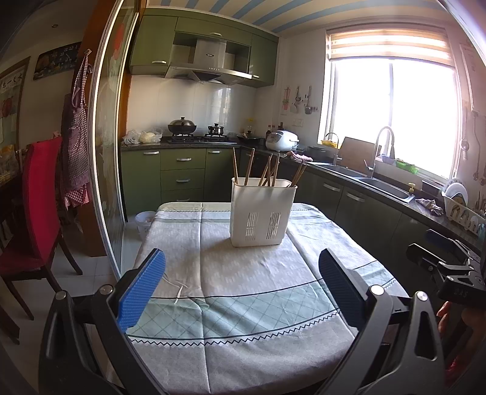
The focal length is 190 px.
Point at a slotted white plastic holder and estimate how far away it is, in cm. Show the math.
Location: (260, 210)
Opposite edges: (230, 211), (289, 214)
Size in the image = √((289 - 230)² + (214 - 211)²) = 59 px
Physical size ≈ 14.0 cm
Distance = focal length · physical size / size in the image = 190 · 14.0 / 59 = 45.1 cm
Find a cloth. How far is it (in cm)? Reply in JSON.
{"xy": [255, 321], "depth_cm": 25.3}
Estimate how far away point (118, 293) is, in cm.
6.4
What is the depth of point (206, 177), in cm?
195.9
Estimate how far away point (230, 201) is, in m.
2.222
